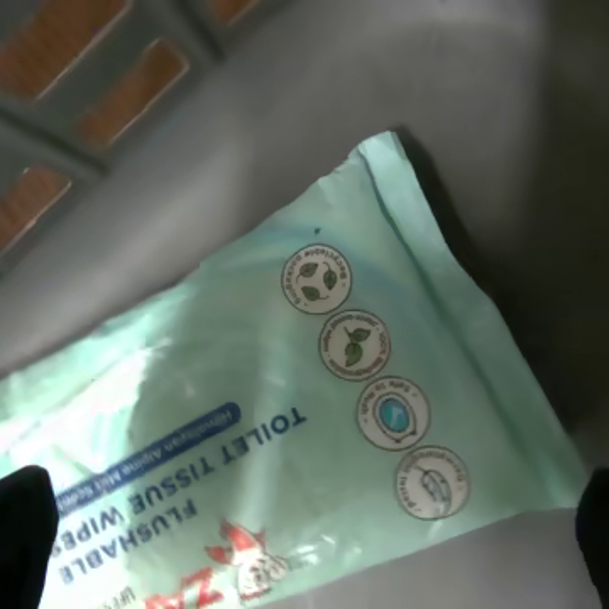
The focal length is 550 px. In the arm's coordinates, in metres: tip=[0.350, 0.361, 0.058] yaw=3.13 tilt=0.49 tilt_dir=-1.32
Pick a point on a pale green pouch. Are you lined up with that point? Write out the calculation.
Pale green pouch: pixel (295, 422)
Going straight down, the gripper lands at: (315, 476)
Gap right in the picture ≈ -0.004 m
Gap up in the picture ≈ 0.010 m
Picture right, in the arm's axes = (cos(yaw), sin(yaw)) = (cos(3.13), sin(3.13)) = (-1.000, 0.012)
Picture up, in the arm's axes = (-sin(yaw), cos(yaw)) = (-0.012, -1.000)
Move = gap right × picture right + gap up × picture up = -0.004 × (-1.000, 0.012) + 0.010 × (-0.012, -1.000) = (0.004, -0.010) m
Goal = tip + move = (0.350, 0.361) + (0.004, -0.010) = (0.354, 0.351) m
Length of the move = √(0.004² + (-0.010)²) = 0.011 m
Lined up (within 0.02 m)? 0.011 < 0.02, so yes
